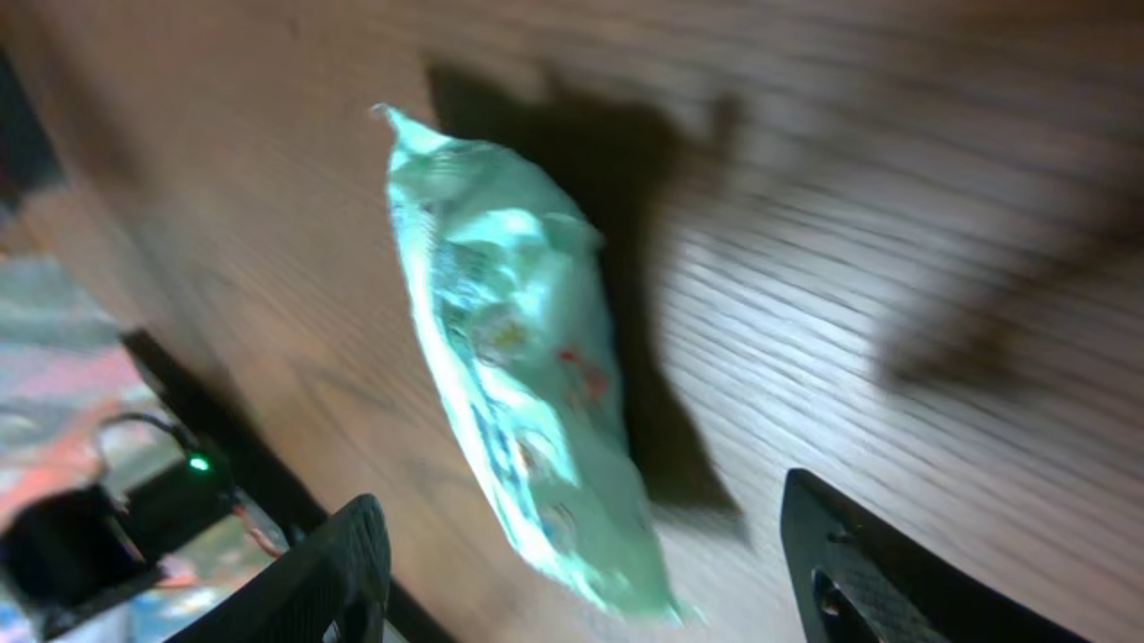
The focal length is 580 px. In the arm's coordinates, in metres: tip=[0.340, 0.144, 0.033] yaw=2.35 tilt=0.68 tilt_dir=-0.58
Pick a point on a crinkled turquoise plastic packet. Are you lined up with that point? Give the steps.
Crinkled turquoise plastic packet: at (497, 242)
Spot straight below the gripper: (703, 388)
Error right in the picture: about -0.036 m
Error up in the picture: about 0.034 m
Picture right, in the arm's axes = (cos(yaw), sin(yaw)) = (cos(2.35), sin(2.35)) = (-0.703, 0.711)
Picture up, in the arm's axes = (-sin(yaw), cos(yaw)) = (-0.711, -0.703)
Move = error right * picture right + error up * picture up = -0.036 * (-0.703, 0.711) + 0.034 * (-0.711, -0.703) = (0.001, -0.049) m
New position = tip + move = (0.340, 0.144) + (0.001, -0.049) = (0.341, 0.095) m
Length of the move = sqrt(0.001^2 + (-0.049)^2) = 0.049 m
Lined up (within 0.02 m)? 0.049 >= 0.02, so no
